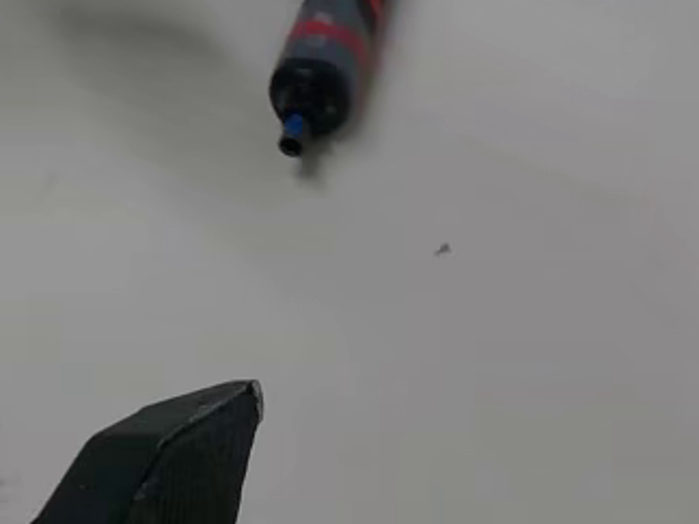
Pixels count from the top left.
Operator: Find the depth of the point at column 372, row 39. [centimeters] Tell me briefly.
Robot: About 35.8 cm.
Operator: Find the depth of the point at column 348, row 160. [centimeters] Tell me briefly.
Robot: 33.2 cm, roughly.
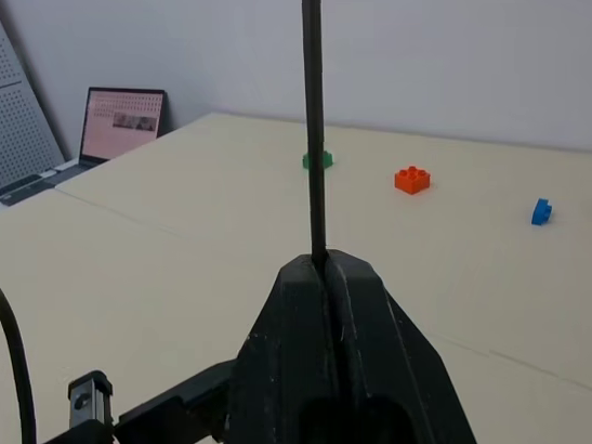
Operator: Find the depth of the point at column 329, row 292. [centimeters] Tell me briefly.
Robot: About 8.3 cm.
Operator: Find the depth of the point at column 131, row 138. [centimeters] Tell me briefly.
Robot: 108.9 cm, roughly.
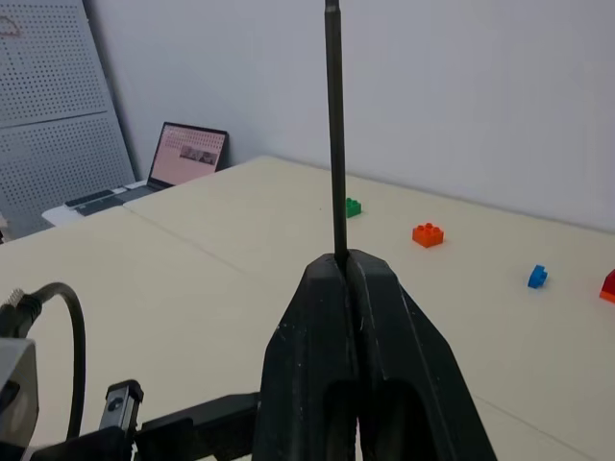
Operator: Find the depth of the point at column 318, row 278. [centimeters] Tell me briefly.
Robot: About 7.7 cm.
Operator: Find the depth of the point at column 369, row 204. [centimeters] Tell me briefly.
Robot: 68.6 cm, roughly.
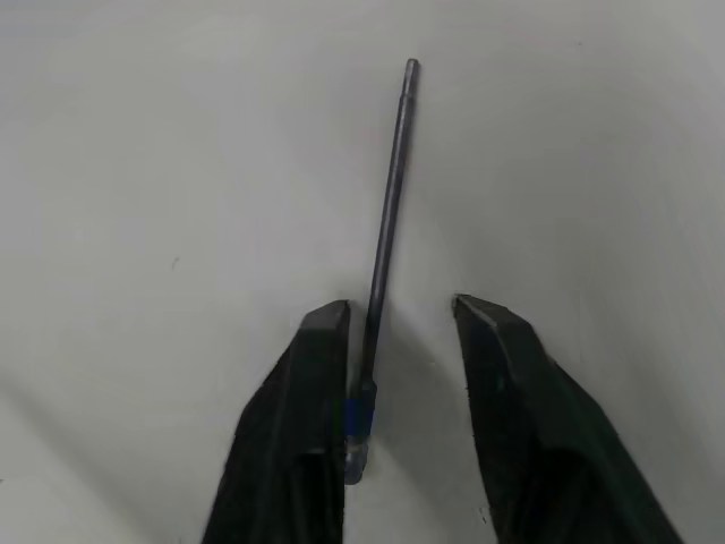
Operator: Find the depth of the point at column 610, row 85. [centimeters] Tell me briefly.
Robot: About 9.9 cm.
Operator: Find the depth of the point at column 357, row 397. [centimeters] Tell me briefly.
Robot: 10.1 cm, roughly.
